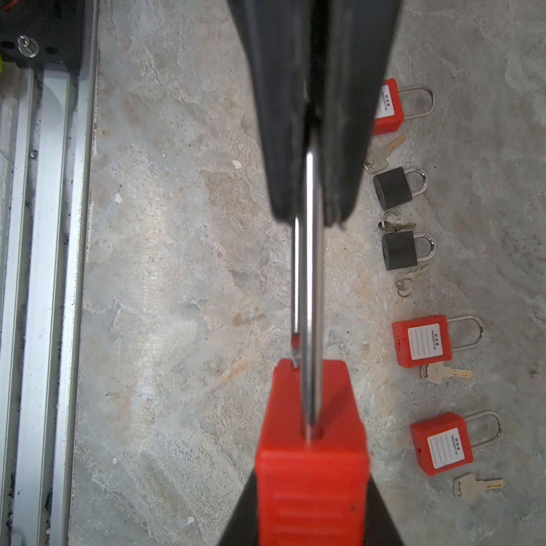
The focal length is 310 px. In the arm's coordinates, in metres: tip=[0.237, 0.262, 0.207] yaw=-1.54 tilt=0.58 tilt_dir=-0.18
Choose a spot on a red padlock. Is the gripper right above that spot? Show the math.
Red padlock: pixel (422, 336)
Spot straight below the gripper: (270, 372)
Error right in the picture: about 0.137 m
Error up in the picture: about 0.030 m
Picture right, in the arm's axes = (cos(yaw), sin(yaw)) = (cos(-1.54), sin(-1.54)) = (0.031, -1.000)
Picture up, in the arm's axes = (-sin(yaw), cos(yaw)) = (1.000, 0.031)
Move = error right * picture right + error up * picture up = 0.137 * (0.031, -1.000) + 0.030 * (1.000, 0.031) = (0.034, -0.136) m
Target = tip + move = (0.237, 0.262) + (0.034, -0.136) = (0.271, 0.126) m
Distance to move = sqrt(0.034^2 + (-0.136)^2) = 0.140 m
Lined up (within 0.02 m)? 0.140 >= 0.02, so no
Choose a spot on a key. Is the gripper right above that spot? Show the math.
Key: pixel (467, 486)
Spot straight below the gripper: (270, 372)
Error right in the picture: about 0.193 m
Error up in the picture: about -0.106 m
Picture right, in the arm's axes = (cos(yaw), sin(yaw)) = (cos(-1.54), sin(-1.54)) = (0.031, -1.000)
Picture up, in the arm's axes = (-sin(yaw), cos(yaw)) = (1.000, 0.031)
Move = error right * picture right + error up * picture up = 0.193 * (0.031, -1.000) + (-0.106) * (1.000, 0.031) = (-0.100, -0.196) m
Target = tip + move = (0.237, 0.262) + (-0.100, -0.196) = (0.137, 0.066) m
Distance to move = sqrt((-0.100)^2 + (-0.196)^2) = 0.220 m
Lined up (within 0.02 m)? 0.220 >= 0.02, so no
